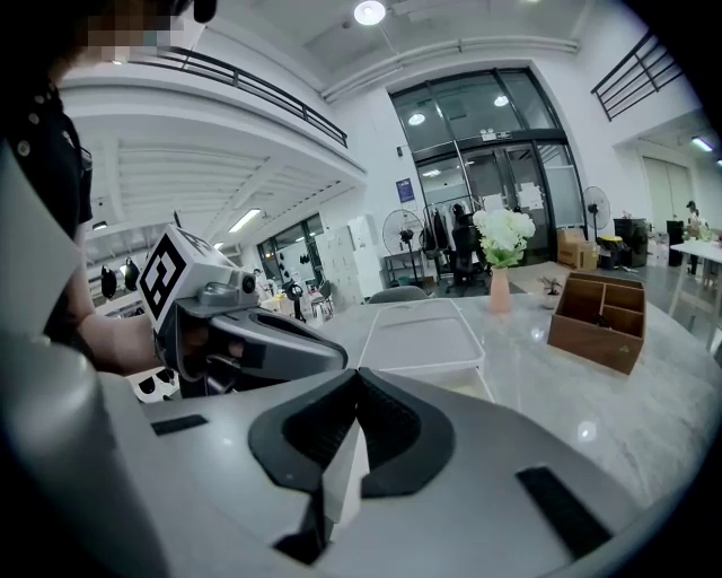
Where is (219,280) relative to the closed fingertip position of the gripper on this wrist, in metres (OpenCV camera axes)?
(-0.121, -0.058, 0.021)

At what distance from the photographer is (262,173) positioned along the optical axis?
2064mm

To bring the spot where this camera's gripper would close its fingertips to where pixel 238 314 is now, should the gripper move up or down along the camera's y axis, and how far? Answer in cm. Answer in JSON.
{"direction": "up", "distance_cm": 3.0}

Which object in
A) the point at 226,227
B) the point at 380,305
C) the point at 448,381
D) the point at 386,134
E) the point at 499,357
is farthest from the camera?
the point at 226,227

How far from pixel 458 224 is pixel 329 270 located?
278.2 centimetres

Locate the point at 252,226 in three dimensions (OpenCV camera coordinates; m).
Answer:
(-2.938, -1.625, 4.008)

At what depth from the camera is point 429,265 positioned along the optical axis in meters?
3.275

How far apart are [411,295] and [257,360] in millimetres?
761

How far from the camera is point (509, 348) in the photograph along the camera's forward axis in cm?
28.7

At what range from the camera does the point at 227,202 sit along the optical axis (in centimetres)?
257.5

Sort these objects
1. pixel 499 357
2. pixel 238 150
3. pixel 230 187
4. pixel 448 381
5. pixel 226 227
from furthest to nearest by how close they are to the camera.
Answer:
pixel 226 227 → pixel 230 187 → pixel 238 150 → pixel 499 357 → pixel 448 381

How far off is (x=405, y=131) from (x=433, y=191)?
148.0 cm

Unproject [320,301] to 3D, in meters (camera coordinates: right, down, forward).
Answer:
(-0.899, 0.348, 3.756)

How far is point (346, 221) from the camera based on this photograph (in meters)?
3.723

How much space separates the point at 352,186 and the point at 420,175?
1459mm

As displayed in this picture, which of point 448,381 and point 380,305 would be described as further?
point 380,305

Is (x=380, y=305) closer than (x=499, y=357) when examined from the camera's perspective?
No

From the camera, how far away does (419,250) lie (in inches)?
127.57

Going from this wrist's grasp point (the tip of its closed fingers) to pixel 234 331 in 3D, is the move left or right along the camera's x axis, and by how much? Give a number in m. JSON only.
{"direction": "left", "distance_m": 0.078}

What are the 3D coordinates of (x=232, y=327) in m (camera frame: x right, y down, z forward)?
(-0.087, 0.028, 0.098)

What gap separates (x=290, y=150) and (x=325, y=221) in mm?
2272

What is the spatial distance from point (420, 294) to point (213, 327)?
0.816 metres

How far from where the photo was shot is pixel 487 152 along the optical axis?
2358 mm

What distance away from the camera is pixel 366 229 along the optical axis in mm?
3309

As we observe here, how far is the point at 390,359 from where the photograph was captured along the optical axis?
0.889 feet

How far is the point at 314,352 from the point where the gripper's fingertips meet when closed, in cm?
2.7
